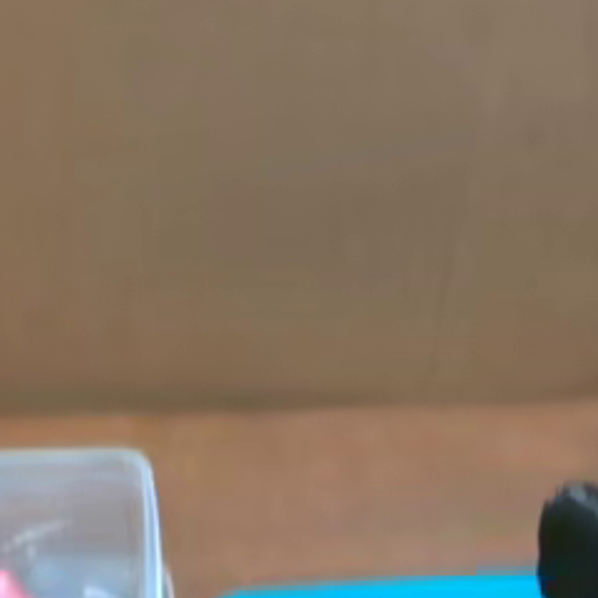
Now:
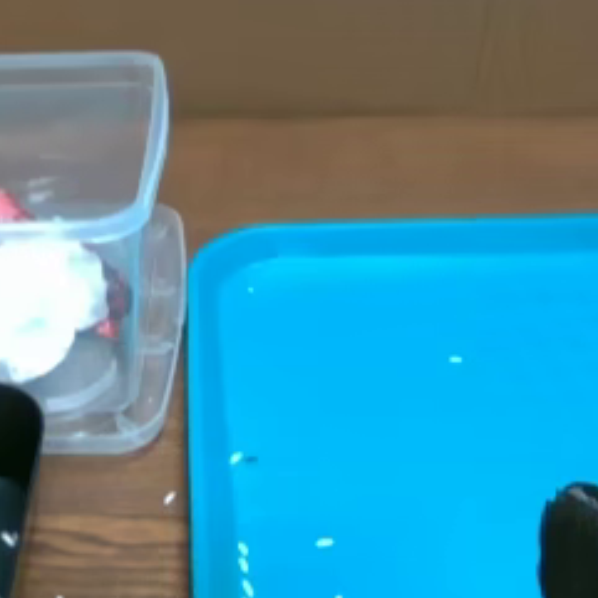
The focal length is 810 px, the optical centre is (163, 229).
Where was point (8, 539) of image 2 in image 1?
out of view
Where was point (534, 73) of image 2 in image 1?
[483, 368]
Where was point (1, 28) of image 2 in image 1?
out of view
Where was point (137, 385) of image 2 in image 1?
out of view
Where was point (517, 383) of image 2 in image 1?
out of view
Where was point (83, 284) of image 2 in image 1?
out of view
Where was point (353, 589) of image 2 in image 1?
out of view
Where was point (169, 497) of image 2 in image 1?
out of view
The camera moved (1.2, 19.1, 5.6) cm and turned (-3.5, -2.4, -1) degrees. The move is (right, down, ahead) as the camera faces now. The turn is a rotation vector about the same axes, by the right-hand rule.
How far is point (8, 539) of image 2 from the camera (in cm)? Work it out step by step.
Match in image 1: out of view, so can't triangulate
Depth by eye ≈ 28.8 cm
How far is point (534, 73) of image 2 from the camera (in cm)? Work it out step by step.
Match in image 1: (483, 368)
Lens distortion: small
With the camera's turn undone = (483, 368) rotated by (3.5, 2.4, 1) degrees = (518, 325)
Parallax in y = 325 − 73 = 252 px
Pixels from centre = 325 − 229 = 96 px
Depth = (focal length × move down − pixels from centre × move ahead) / parallax = (810 × 19.1 − 96 × 5.6) / 252 = (15471 − 537.6) / 252 = 14933.4 / 252 = 59.3 cm
